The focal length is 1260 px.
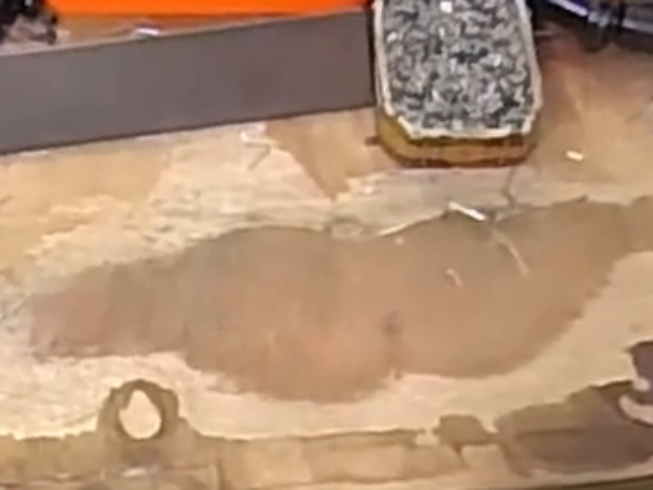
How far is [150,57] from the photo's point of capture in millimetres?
499

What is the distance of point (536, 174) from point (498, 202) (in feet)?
0.06

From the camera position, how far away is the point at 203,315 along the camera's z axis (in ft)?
1.47

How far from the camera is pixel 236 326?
0.45 meters

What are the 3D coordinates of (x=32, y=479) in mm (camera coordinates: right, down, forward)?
(-95, 76, 402)

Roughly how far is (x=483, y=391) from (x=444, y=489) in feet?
0.12

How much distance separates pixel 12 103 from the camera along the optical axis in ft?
1.60

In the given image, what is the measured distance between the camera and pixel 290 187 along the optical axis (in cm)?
47.9

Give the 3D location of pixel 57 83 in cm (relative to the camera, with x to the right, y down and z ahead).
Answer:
(-10.6, -6.4, 49.2)

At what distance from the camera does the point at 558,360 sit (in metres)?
0.44

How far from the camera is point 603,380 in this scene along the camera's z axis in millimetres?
433

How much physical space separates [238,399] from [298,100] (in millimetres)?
138

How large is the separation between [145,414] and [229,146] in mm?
121

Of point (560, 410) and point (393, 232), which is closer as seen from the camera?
point (560, 410)

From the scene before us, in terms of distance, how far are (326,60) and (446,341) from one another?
0.434ft

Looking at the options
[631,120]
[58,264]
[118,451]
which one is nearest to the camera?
[118,451]

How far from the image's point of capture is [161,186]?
477 millimetres

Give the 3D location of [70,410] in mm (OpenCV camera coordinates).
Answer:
(-86, 56, 419)

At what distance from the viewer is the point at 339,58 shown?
51.0cm

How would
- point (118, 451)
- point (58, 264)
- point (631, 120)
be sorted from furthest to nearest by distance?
point (631, 120), point (58, 264), point (118, 451)

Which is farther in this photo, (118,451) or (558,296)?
(558,296)
